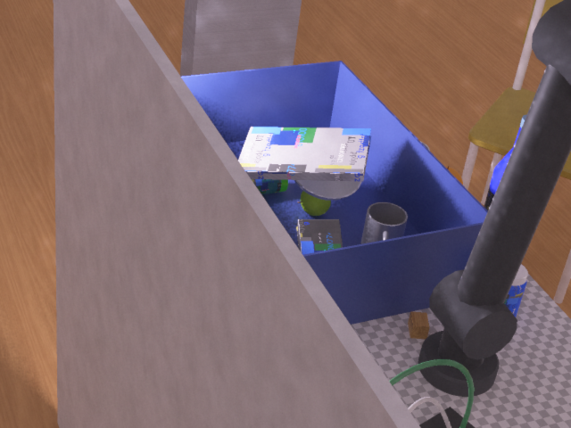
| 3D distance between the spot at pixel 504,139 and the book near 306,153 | 1.36 metres. |
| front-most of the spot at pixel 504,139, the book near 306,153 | The book near 306,153. |
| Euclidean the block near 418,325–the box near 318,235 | 0.22 metres. |
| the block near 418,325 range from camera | 1.75 metres. |
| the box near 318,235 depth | 1.75 metres. |
